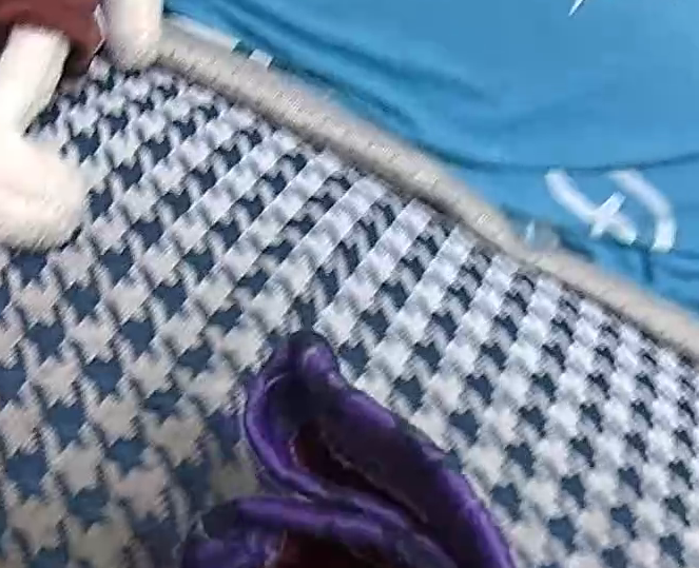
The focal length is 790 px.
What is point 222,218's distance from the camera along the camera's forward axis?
12.62 inches

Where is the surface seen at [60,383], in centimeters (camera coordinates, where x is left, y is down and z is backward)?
(9.3, 2.8, -24.0)

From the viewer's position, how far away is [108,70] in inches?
14.33

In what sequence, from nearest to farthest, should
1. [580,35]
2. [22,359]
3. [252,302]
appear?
[22,359]
[252,302]
[580,35]

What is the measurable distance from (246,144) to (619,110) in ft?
0.612

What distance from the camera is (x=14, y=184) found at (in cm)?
25.8

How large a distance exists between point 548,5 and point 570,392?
0.199 m

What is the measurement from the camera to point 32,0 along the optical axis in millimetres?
296

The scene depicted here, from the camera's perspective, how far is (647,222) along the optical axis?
396 millimetres

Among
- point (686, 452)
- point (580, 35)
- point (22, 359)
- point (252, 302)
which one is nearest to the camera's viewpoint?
point (22, 359)

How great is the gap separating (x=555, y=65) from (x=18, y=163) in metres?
0.260

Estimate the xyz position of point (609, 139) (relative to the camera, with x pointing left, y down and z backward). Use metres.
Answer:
(-0.131, -0.078, -0.390)

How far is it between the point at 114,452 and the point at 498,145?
0.259 m

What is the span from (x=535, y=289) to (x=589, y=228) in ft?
0.184

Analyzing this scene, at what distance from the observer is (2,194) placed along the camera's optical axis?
0.257m

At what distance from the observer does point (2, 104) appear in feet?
0.888

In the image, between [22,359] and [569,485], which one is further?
[569,485]

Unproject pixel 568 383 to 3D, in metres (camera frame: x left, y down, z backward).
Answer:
(-0.094, 0.042, -0.330)

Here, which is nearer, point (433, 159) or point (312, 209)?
point (312, 209)

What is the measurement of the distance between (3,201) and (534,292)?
0.240m

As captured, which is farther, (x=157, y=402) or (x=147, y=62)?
(x=147, y=62)

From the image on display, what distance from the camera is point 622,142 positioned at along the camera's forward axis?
0.389 metres

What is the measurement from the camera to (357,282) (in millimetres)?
323
